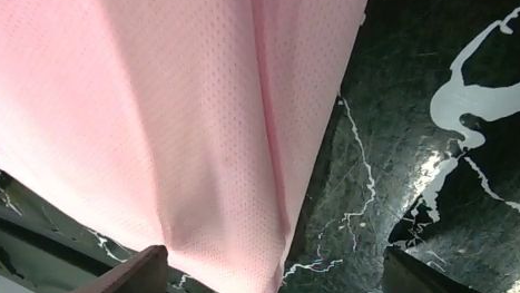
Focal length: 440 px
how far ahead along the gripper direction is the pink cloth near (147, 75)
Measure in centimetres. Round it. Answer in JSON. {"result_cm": 2}
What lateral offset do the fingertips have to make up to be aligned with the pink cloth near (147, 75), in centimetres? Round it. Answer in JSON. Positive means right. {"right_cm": -3}
